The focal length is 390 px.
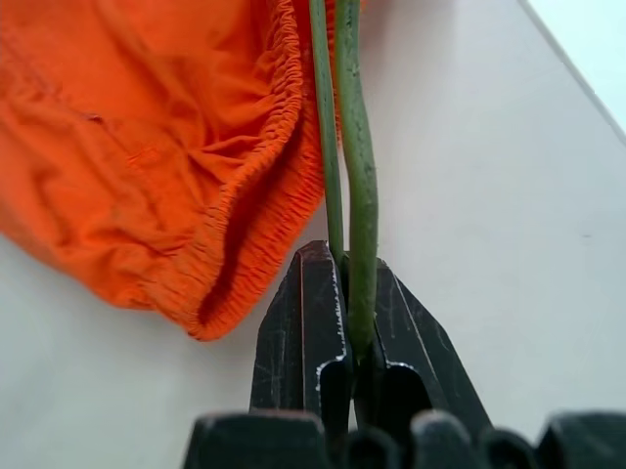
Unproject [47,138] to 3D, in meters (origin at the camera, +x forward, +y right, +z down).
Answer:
(0.135, -0.093, -0.034)

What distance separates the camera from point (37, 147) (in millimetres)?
134

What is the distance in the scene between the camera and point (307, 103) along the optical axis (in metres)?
0.101

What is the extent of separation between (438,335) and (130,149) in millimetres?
121

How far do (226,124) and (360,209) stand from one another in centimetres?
8.7

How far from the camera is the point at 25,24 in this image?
168mm

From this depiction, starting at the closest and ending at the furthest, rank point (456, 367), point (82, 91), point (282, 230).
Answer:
point (456, 367), point (282, 230), point (82, 91)

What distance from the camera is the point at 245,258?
4.15 inches

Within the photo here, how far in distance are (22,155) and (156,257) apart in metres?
0.068

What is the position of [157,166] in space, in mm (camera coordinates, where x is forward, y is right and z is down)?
(134, -52, -24)

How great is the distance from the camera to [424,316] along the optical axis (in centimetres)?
6.7

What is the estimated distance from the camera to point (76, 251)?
0.116 metres

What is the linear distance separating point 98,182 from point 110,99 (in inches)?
1.73

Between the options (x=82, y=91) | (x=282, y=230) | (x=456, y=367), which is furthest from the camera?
(x=82, y=91)

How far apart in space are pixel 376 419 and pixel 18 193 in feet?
0.453

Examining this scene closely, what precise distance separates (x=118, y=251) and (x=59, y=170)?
0.043 m

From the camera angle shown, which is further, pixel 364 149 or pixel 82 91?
pixel 82 91

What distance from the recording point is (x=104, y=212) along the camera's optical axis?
0.410 ft

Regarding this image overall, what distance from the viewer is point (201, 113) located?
14.1 cm

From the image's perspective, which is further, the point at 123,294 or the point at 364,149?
the point at 123,294

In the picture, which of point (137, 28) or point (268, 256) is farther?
point (137, 28)

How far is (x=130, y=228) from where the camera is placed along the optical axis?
12.0 cm

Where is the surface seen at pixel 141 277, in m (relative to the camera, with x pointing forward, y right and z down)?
(0.111, -0.048, 0.013)
